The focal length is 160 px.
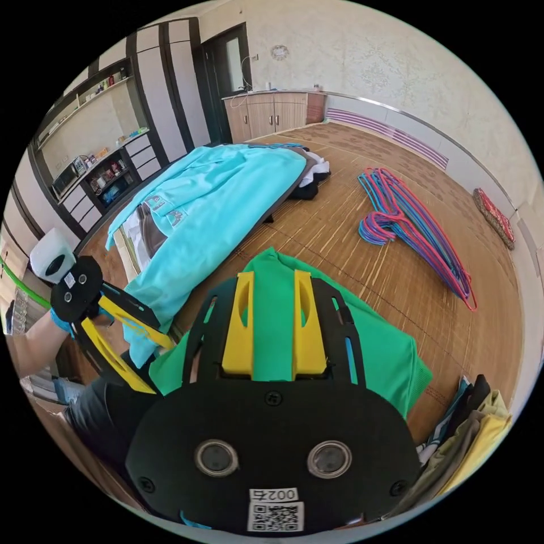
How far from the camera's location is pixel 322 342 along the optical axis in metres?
0.069

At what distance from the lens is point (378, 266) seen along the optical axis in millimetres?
270

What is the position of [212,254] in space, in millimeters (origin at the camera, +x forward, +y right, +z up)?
(265, -108, 39)

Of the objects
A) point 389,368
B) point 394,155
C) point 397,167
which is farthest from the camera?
point 394,155

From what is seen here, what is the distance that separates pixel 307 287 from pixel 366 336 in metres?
0.140

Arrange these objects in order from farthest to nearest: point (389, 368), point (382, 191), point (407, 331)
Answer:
point (382, 191)
point (407, 331)
point (389, 368)

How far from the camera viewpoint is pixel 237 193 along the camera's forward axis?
30.3 centimetres

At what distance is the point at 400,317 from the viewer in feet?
0.720

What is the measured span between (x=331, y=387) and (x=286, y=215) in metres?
0.340

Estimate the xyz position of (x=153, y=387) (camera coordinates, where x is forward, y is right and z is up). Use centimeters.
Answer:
(16.6, -18.7, -17.2)

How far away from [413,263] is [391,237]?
0.414ft

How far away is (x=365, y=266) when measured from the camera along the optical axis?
271 mm

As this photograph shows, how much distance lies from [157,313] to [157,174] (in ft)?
8.406

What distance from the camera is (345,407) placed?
40 millimetres

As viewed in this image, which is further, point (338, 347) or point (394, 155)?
point (394, 155)

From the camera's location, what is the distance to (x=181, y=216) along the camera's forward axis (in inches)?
12.83

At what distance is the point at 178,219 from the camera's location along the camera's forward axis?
0.323 m

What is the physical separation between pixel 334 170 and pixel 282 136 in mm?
558

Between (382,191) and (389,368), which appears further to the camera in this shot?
(382,191)

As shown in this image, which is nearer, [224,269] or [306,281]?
[306,281]

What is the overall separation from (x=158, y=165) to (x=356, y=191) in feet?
8.608

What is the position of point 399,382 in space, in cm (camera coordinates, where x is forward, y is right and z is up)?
(14.4, 16.9, -14.4)

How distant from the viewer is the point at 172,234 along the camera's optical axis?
0.271 meters
